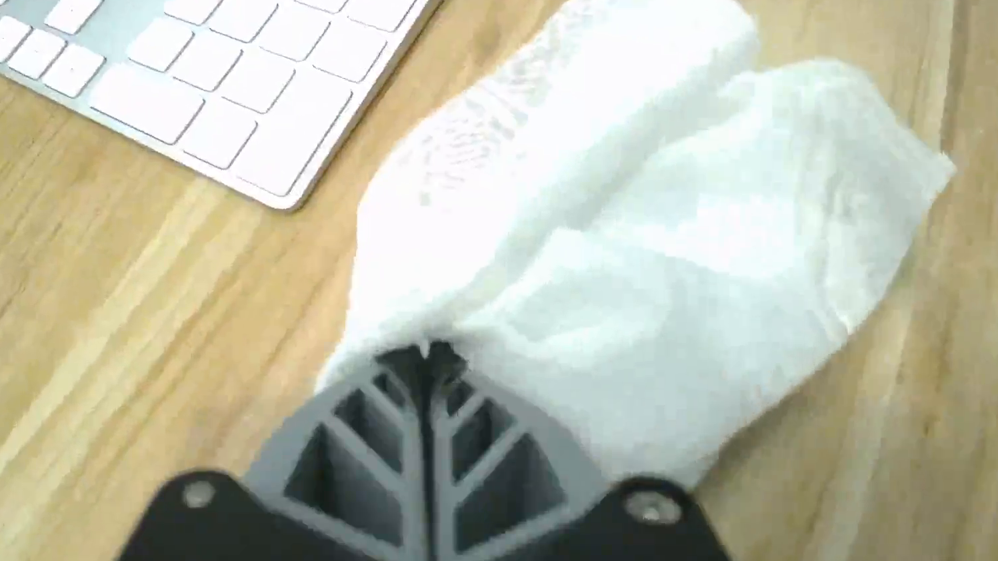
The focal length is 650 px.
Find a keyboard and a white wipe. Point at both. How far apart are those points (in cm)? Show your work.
Keyboard: pixel (220, 3), depth ≈ 19.4 cm
White wipe: pixel (647, 228), depth ≈ 13.1 cm
Gap in the image plane ≈ 12.5 cm
Depth gap = 19.4 − 13.1 = 6.3 cm
Distance = √(gap in the image plane² + depth gap²) = √(12.5² + 6.3²) = 14.0 cm
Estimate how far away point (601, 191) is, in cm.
13.3
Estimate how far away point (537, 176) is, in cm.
13.6
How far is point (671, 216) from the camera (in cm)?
13.1
